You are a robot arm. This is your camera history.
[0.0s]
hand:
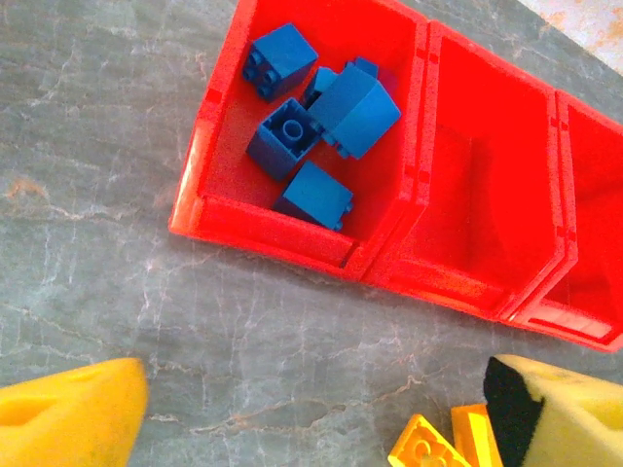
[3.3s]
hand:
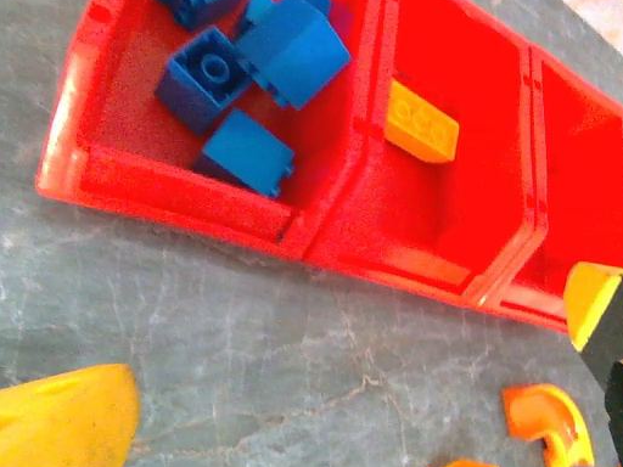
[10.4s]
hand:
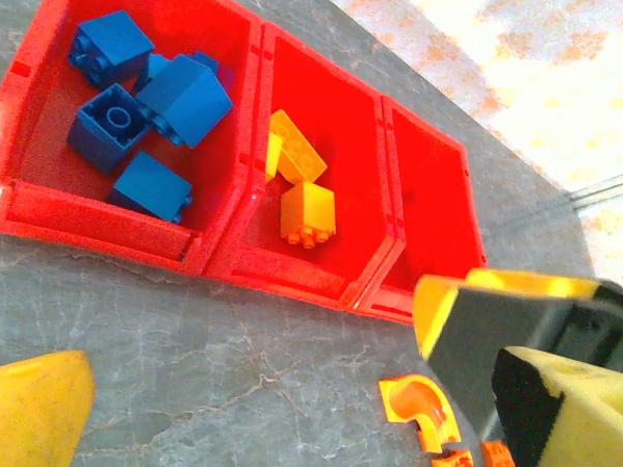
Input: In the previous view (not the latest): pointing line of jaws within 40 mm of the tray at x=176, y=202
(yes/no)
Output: No
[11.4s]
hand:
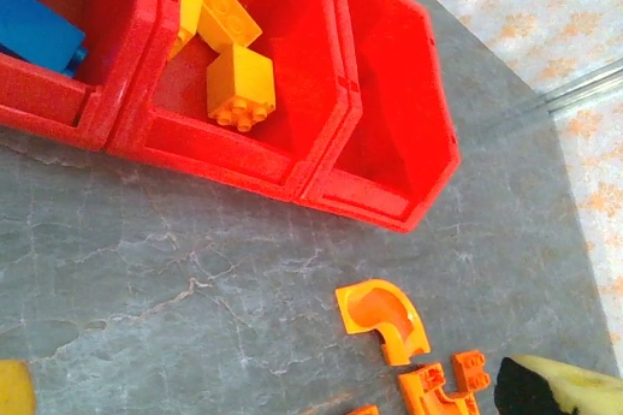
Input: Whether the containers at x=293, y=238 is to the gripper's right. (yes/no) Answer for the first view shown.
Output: No
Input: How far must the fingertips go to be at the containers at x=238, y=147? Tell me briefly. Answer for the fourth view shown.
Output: Measured from the fingertips, the containers at x=238, y=147 is 176 mm away.
